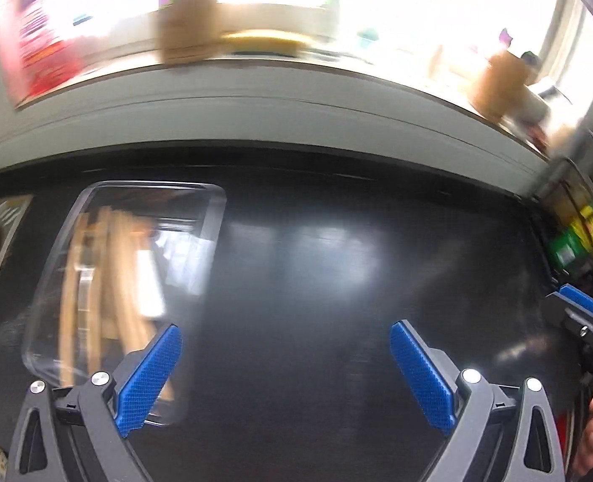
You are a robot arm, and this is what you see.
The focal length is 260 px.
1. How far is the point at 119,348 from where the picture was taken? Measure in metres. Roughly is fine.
0.21 metres
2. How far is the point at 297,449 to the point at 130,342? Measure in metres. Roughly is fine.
0.20 metres
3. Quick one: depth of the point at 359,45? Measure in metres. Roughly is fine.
0.28 metres
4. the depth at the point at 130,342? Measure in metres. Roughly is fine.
0.21 metres
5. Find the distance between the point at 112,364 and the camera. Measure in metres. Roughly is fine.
0.20 metres
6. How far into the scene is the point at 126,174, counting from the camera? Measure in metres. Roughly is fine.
0.36 metres
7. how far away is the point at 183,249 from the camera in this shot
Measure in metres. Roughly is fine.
0.30 metres
